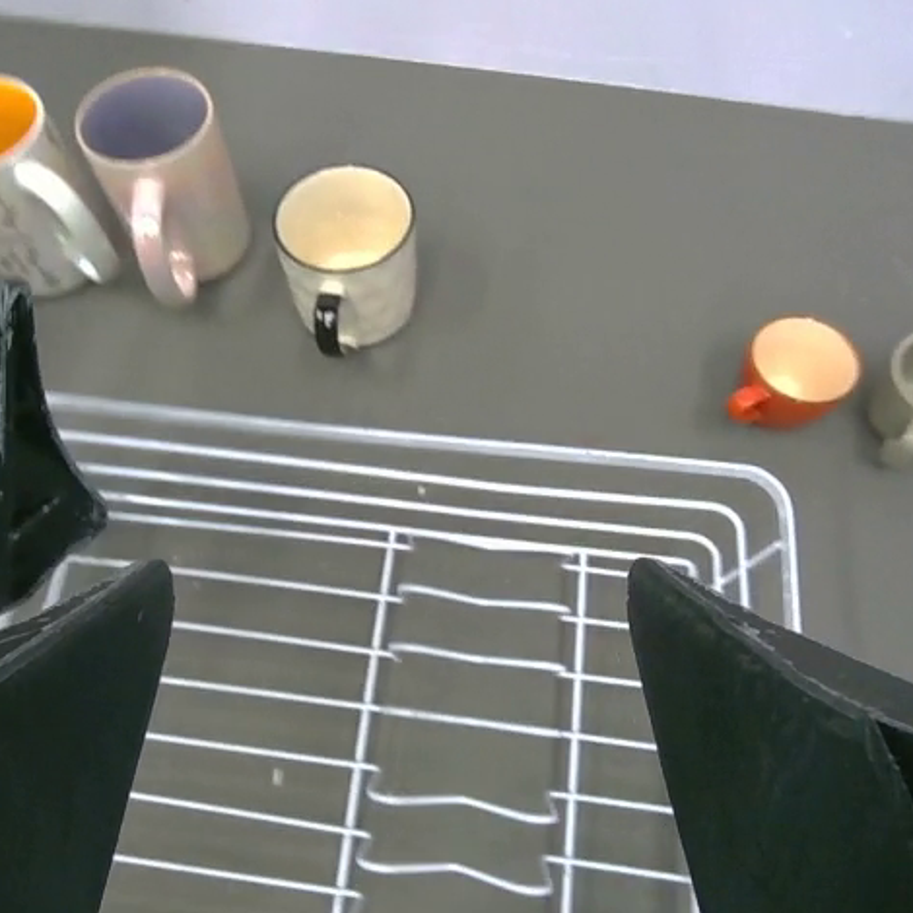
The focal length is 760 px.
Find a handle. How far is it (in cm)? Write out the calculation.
Pixel: (82, 237)
Endpoints: (30, 162), (110, 277)
Span in pixels = √((110 - 30)² + (277 - 162)²) = 140 px
Actual span ≈ 9.0 cm
Distance from the camera = focal length · actual span / span in pixels = 760 · 9.0 / 140 = 48.9 cm
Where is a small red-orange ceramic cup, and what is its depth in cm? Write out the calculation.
Pixel: (803, 368)
Endpoints: (778, 427), (820, 321)
Span in pixels = √((820 - 778)² + (427 - 321)²) = 114 px
Actual span ≈ 7.0 cm
Distance from the camera = focal length · actual span / span in pixels = 760 · 7.0 / 114 = 46.7 cm
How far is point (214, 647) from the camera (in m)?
0.440
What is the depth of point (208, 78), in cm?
65.8
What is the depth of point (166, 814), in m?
0.402
